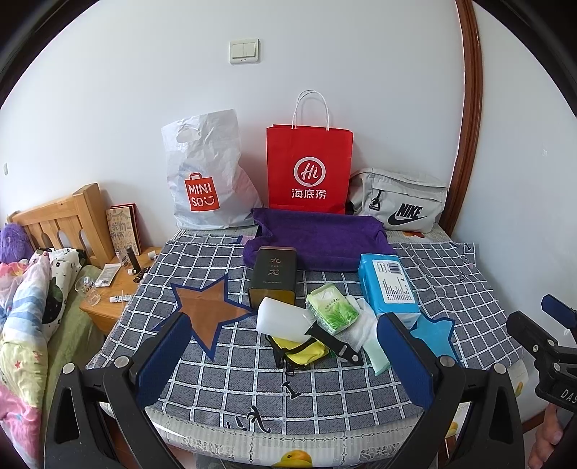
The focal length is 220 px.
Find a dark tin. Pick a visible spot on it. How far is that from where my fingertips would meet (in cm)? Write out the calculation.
Where the fingertips would meet: at (284, 308), depth ≈ 13.1 cm
Dark tin: at (273, 276), depth ≈ 38.4 cm
Forward = object depth − fingertip depth = 38.4 − 13.1 = 25.3 cm
Right of the fingertips ≈ -1.9 cm
Down from the fingertips ≈ 0.9 cm
Total distance = √(forward² + right² + down²) = √(25.3² + (-1.9)² + 0.9²) = 25.4 cm
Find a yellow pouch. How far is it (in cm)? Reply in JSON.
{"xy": [303, 352], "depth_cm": 30.6}
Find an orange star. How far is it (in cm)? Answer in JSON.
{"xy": [209, 309], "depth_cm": 39.1}
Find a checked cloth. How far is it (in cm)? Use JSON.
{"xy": [325, 381], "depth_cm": 28.9}
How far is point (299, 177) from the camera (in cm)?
58.1
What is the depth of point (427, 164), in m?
0.65
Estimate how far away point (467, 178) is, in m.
0.60
